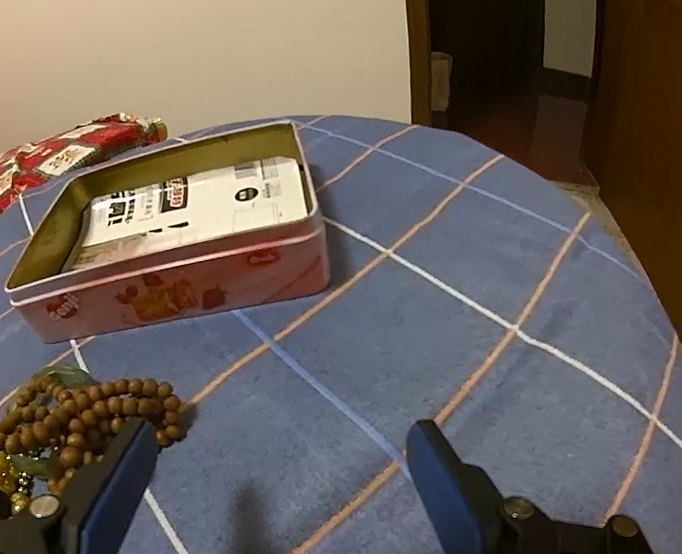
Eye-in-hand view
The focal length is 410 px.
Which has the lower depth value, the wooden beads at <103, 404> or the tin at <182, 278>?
That would be the wooden beads.
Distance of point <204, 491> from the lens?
0.144 m.
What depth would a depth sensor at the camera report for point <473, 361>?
Estimated at 0.183 m.
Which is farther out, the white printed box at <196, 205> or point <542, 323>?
The white printed box at <196, 205> is more distant.
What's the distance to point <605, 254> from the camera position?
I'd estimate 0.219 m.
